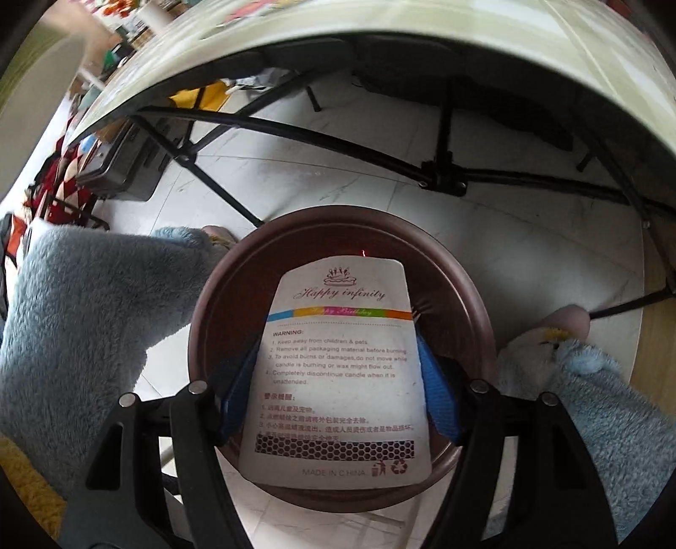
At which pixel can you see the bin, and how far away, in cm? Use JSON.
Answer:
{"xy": [203, 346], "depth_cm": 21.3}

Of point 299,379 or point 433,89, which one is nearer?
point 299,379

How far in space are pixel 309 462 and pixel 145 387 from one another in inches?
37.24

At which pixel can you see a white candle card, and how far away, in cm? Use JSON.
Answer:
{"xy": [338, 372], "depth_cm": 9.2}

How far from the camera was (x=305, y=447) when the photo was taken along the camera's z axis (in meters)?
0.072

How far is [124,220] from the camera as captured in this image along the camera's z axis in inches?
34.73

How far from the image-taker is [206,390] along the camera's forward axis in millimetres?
70

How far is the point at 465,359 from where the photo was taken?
0.177 m

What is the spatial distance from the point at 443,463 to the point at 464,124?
0.745 meters

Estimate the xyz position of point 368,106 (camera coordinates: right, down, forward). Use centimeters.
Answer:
(9.0, -48.9, 66.3)

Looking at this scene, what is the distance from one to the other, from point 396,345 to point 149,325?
0.327 metres

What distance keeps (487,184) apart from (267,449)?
64.7 centimetres

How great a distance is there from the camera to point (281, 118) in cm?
73.6

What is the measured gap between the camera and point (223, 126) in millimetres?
258

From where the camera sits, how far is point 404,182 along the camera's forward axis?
575 millimetres

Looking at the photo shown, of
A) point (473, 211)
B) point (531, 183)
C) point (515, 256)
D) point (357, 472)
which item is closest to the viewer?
point (357, 472)

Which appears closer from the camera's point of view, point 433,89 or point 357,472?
point 357,472

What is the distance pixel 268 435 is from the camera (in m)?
0.074

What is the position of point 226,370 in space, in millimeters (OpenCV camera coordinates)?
(-42, 37, 86)
